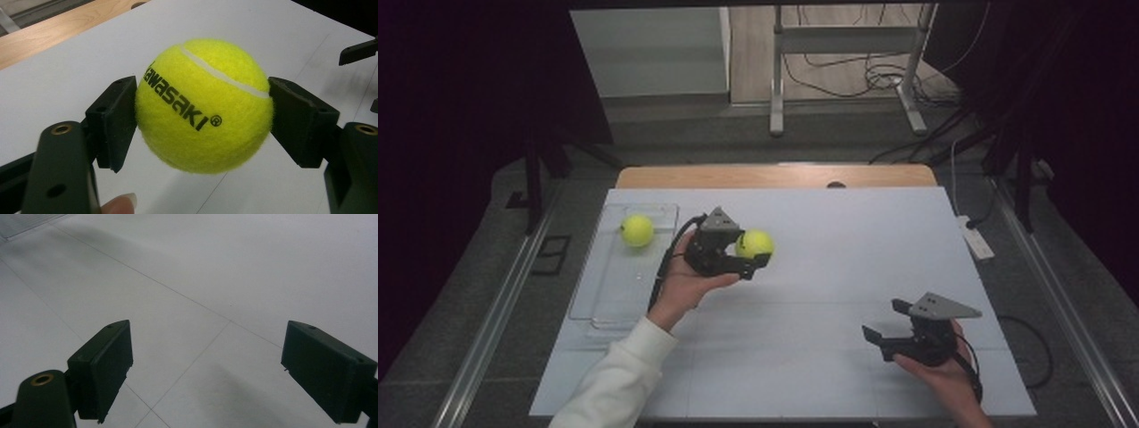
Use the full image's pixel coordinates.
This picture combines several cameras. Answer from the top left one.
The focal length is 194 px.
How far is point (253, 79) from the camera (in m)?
0.09
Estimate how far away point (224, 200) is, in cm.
19.3
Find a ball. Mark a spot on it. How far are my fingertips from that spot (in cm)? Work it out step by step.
Where the fingertips would meet: at (197, 98), depth: about 10.8 cm
Ball: at (204, 104), depth: about 8.2 cm
Forward = object depth - fingertip depth = 8.2 - 10.8 = -2.6 cm
Right of the fingertips: about 0.2 cm
Down from the fingertips: about 0.4 cm
Total distance = sqrt(forward^2 + right^2 + down^2) = sqrt((-2.6)^2 + 0.2^2 + 0.4^2) = 2.6 cm
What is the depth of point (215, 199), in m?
0.19
